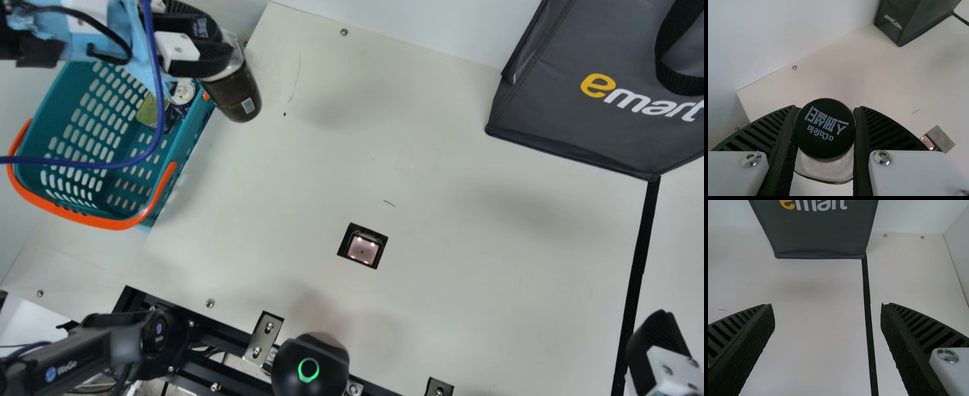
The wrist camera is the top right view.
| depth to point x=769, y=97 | 17 inches. |
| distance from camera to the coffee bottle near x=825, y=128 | 4 inches. |
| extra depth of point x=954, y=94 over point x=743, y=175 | 15 inches. |
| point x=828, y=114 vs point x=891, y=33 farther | Point x=891, y=33. |
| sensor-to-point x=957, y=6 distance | 24 inches. |
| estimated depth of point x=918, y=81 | 18 inches. |
